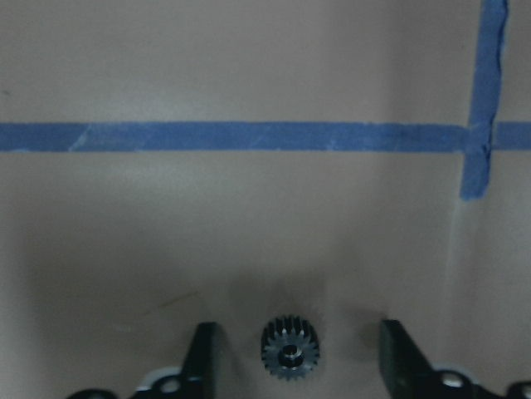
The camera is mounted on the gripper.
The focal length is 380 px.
Let's figure out how wide the tiny black toothed bearing gear is. Answer in centimetres.
2.1
